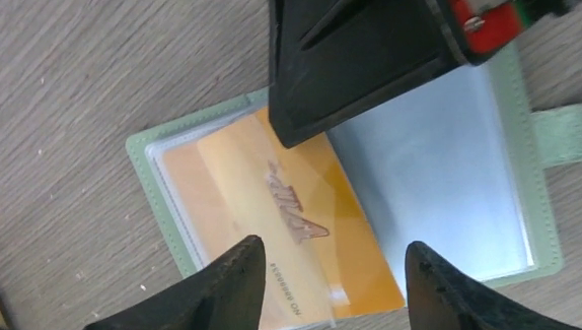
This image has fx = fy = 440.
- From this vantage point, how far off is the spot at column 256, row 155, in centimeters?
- 16.3 centimetres
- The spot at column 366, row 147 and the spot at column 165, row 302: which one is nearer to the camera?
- the spot at column 165, row 302
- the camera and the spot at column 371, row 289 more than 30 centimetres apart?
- nope
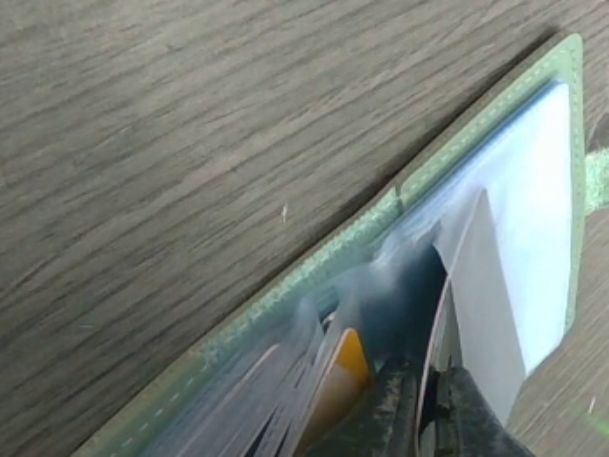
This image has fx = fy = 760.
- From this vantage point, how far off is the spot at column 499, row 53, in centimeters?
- 14.4 centimetres
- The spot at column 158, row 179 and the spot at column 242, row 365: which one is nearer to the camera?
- the spot at column 158, row 179
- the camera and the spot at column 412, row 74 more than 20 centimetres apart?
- nope
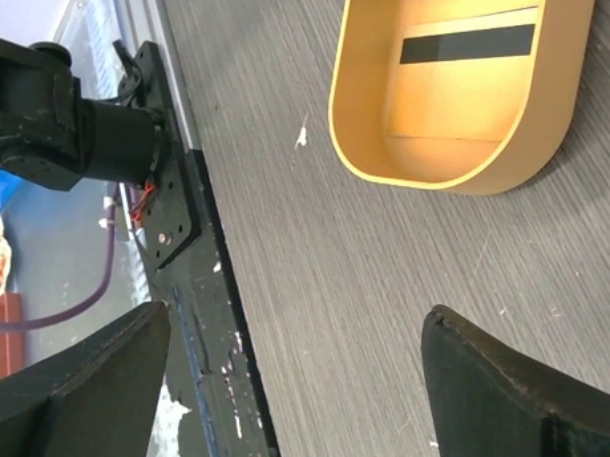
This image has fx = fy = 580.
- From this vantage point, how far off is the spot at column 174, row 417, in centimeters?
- 43.5 centimetres
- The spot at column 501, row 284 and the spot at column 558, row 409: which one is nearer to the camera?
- the spot at column 558, row 409
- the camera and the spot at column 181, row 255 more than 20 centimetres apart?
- yep
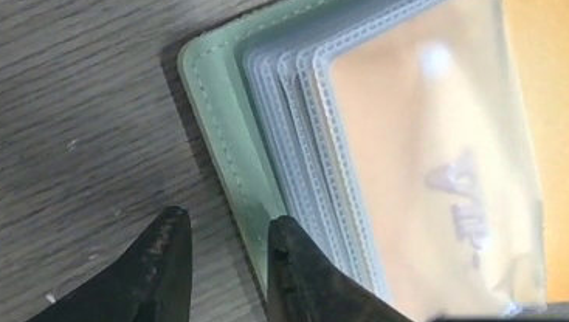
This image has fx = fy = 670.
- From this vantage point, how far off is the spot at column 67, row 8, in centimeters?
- 13.1 centimetres
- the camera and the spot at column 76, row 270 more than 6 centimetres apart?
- yep
